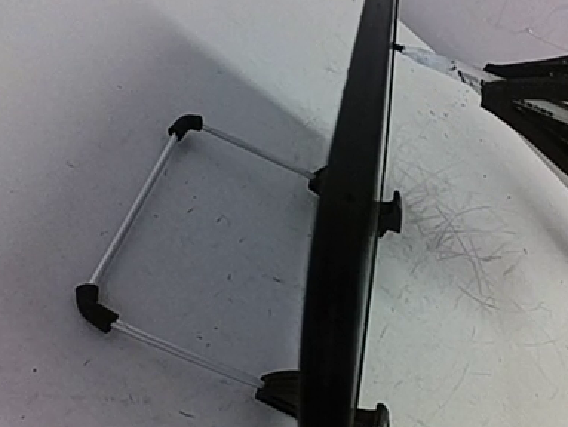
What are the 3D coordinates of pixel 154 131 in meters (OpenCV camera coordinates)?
(-0.084, -0.053, 0.319)

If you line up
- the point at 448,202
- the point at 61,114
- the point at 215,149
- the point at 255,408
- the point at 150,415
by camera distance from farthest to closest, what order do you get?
the point at 448,202, the point at 215,149, the point at 61,114, the point at 255,408, the point at 150,415

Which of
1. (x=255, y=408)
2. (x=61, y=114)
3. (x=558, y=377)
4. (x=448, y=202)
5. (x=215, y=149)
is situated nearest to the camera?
(x=255, y=408)

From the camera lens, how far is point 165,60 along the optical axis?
0.36 metres

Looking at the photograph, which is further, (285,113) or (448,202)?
(448,202)

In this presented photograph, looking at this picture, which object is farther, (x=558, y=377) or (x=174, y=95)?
(x=558, y=377)

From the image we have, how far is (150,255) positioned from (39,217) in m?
0.06

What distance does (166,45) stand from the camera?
0.38 metres

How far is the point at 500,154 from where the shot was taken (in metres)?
0.55

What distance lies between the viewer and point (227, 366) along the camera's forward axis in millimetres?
249

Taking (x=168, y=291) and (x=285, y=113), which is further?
(x=285, y=113)

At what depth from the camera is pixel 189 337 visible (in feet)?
0.82

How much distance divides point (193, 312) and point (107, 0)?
0.27m

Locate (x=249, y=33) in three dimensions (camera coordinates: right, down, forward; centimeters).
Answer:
(-3.3, -16.3, 44.0)

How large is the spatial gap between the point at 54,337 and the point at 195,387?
0.235 feet

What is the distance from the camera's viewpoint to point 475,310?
0.37 metres

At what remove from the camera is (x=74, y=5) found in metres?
0.35

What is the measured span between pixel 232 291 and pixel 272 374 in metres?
0.05

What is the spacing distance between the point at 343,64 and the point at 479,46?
27.0 centimetres

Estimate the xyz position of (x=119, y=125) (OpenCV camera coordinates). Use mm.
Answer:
(-105, -55, 307)

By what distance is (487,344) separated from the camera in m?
0.35

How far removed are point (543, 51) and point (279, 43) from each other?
0.38 metres

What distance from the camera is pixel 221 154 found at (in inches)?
13.21
